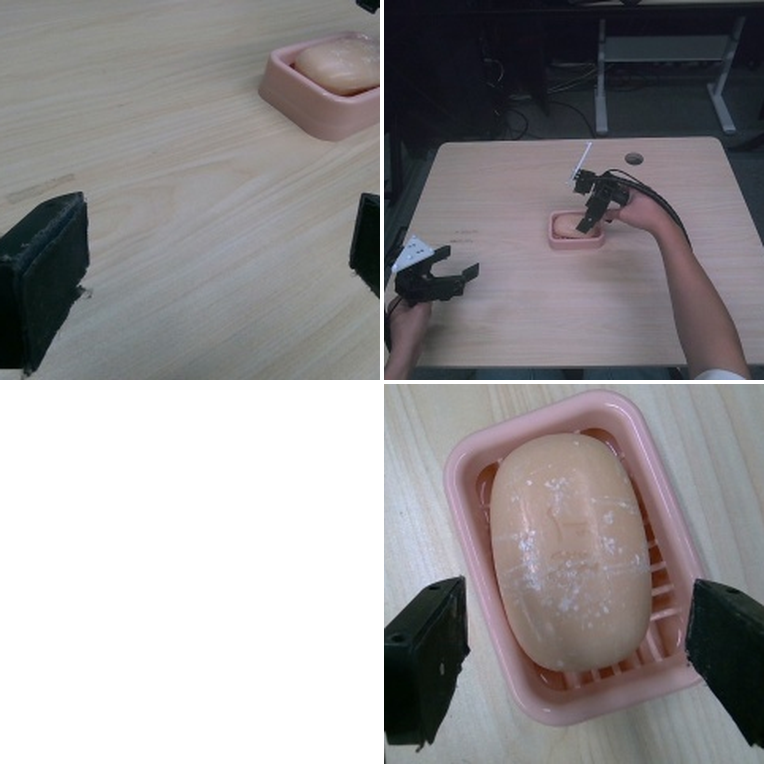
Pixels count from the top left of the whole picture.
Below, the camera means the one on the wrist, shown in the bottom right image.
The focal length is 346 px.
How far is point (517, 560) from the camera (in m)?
0.12
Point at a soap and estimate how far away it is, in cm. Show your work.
Pixel: (568, 547)
Edges: (550, 434), (591, 670)
Size in pixels = √((591 − 550)² + (670 − 434)²) = 240 px
Actual size ≈ 9.0 cm
Depth = focal length × actual size / size in pixels = 346 × 9.0 / 240 = 13.0 cm
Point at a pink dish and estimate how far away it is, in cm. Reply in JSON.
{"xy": [470, 456], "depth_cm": 13.9}
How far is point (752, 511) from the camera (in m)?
0.16
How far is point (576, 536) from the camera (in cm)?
12.2
